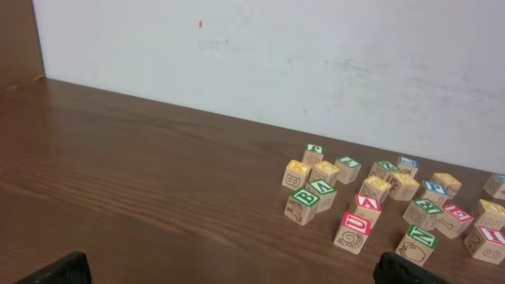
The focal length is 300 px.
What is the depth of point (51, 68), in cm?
65.9
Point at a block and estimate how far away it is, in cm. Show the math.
Pixel: (487, 242)
Edge pixels: (483, 261), (492, 229)
Apparent span = sqrt((492 - 483)^2 + (261 - 229)^2) = 33 px
Actual span ≈ 4.0 cm
Depth = focal length * actual span / apparent span = 300 * 4.0 / 33 = 36.4 cm
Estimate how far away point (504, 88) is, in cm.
51.0
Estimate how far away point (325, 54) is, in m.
0.539
